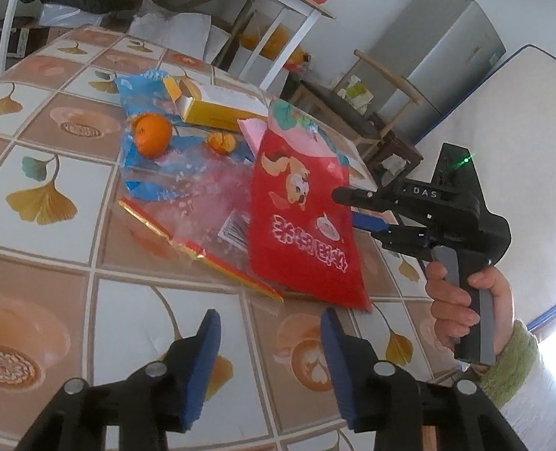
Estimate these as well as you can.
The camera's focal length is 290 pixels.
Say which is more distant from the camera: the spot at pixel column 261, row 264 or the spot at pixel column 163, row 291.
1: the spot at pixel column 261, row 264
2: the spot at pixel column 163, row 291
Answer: 1
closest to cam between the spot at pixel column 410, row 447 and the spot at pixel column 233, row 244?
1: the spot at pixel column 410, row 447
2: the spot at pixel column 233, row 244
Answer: 1
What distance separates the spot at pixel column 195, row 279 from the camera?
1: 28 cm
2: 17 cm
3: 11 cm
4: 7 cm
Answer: 2
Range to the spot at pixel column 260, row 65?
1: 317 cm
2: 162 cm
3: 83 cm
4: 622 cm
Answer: 2
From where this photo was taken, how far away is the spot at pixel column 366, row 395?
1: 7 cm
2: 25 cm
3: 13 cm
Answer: 1
